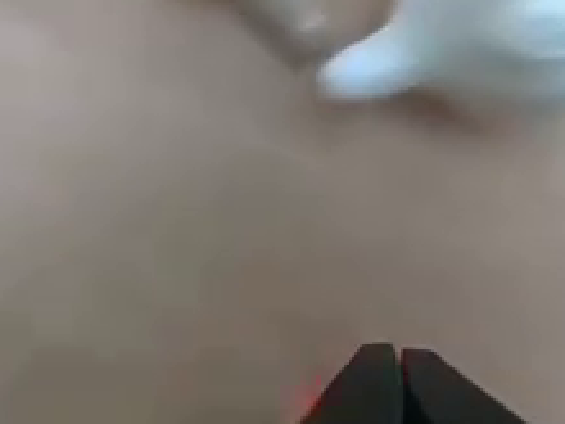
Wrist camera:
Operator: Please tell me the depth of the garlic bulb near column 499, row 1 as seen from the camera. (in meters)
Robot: 0.116
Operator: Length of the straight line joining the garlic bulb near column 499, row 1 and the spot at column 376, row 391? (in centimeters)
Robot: 5.9
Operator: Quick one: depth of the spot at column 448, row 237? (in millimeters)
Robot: 143
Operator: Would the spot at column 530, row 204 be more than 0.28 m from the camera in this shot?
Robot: No.
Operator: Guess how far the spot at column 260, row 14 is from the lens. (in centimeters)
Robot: 14.0
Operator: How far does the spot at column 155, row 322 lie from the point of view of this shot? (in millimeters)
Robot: 139
